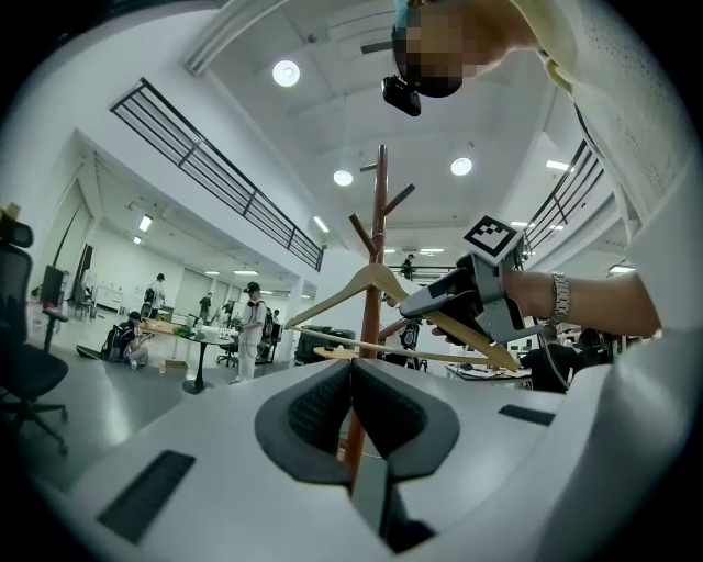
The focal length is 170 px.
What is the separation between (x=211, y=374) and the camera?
85.61 inches

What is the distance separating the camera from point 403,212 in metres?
6.397

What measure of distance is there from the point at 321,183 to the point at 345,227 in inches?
100.54

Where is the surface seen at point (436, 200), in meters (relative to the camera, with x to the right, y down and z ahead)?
(3.217, -2.960, 5.517)

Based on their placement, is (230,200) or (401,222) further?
(401,222)

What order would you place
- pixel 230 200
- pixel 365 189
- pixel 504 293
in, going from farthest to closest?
1. pixel 365 189
2. pixel 230 200
3. pixel 504 293

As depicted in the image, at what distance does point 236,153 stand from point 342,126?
2782 mm

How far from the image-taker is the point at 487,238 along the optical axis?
180mm

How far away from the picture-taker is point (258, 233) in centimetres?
342.2

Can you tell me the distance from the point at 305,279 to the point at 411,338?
3.953 metres

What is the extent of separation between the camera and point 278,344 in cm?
459.5

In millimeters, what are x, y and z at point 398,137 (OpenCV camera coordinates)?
(1303, -3917, 3696)

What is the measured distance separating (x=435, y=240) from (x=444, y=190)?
10.398ft

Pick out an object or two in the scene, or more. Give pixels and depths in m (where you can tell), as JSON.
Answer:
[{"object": "hanger", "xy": [375, 272]}, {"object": "stand", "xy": [381, 209], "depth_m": 0.369}]

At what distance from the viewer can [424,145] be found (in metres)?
3.749

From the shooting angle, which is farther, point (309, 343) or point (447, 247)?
point (447, 247)

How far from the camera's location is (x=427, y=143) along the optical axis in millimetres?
3665

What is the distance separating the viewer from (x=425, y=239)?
7.841 meters
